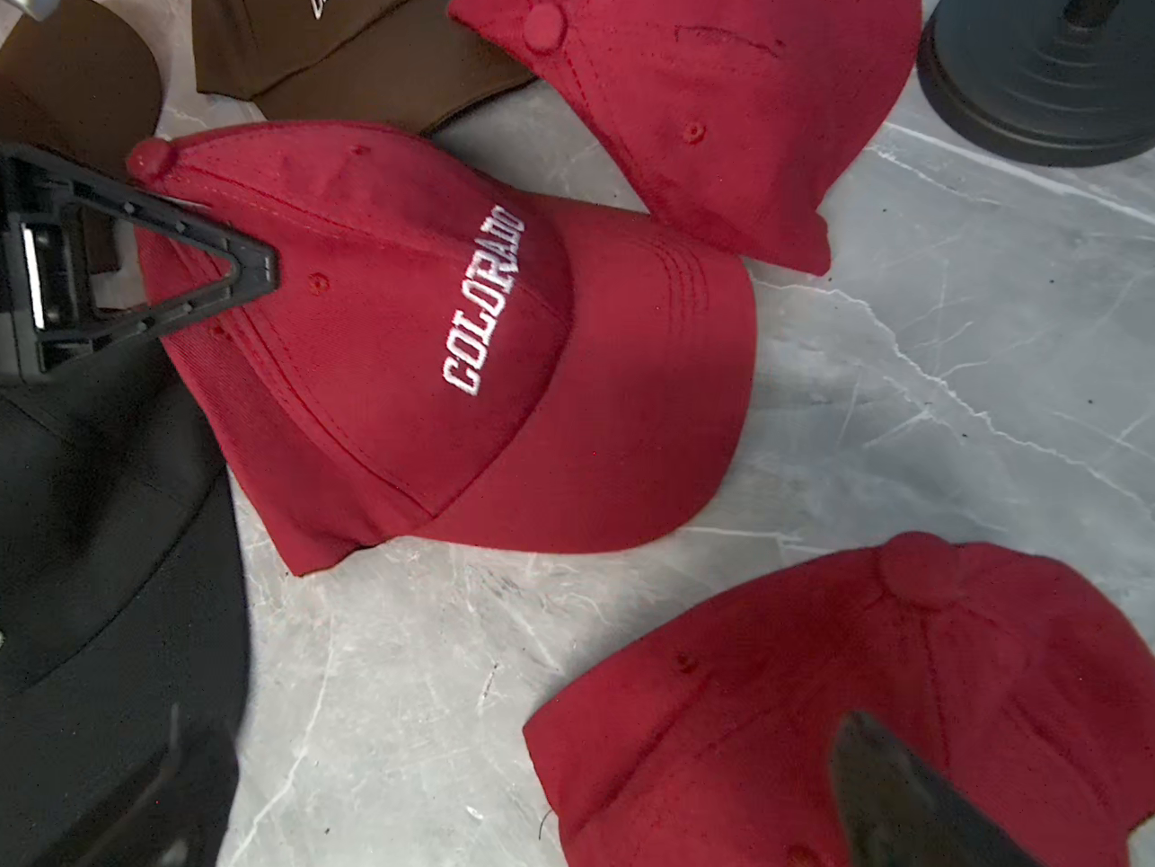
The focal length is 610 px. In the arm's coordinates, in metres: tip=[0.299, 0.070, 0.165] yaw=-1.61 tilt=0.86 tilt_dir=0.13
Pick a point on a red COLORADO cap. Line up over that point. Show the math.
Red COLORADO cap: at (965, 641)
Spot straight below the gripper: (598, 702)
Gap right in the image ≈ 0.083 m
Gap up in the image ≈ 0.016 m
Image right, in the arm's axes = (cos(yaw), sin(yaw)) = (cos(-1.61), sin(-1.61)) = (-0.039, -0.999)
Image up, in the arm's axes = (-sin(yaw), cos(yaw)) = (0.999, -0.039)
Move = gap right × image right + gap up × image up = 0.083 × (-0.039, -0.999) + 0.016 × (0.999, -0.039) = (0.013, -0.084) m
Target = tip + move = (0.299, 0.070) + (0.013, -0.084) = (0.312, -0.014) m
Distance to move = √(0.013² + (-0.084)²) = 0.085 m
Already lined up (within 0.02 m)? 0.085 ≥ 0.02, so no
